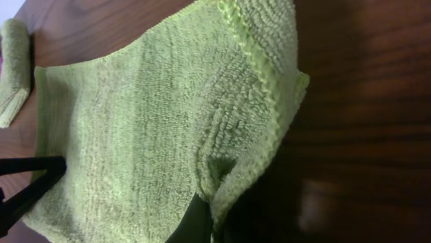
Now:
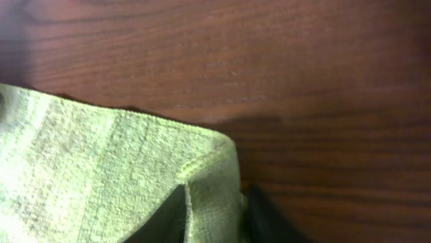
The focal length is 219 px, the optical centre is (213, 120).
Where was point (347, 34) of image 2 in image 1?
out of view
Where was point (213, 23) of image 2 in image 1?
out of view
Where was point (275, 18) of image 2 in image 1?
out of view
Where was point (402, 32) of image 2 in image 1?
out of view
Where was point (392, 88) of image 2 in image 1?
out of view
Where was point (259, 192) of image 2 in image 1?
on the gripper
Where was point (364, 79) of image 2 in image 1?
out of view
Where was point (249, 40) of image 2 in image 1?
out of view
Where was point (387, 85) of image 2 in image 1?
out of view
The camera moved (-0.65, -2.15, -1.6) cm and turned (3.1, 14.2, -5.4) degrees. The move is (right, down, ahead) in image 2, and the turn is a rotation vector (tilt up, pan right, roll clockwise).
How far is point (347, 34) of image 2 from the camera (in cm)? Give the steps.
Match in image 1: out of view, so can't triangulate
Depth by eye ≈ 10.4 cm
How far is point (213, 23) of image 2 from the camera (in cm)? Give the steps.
Match in image 1: out of view, so can't triangulate
Depth by eye ≈ 13.4 cm
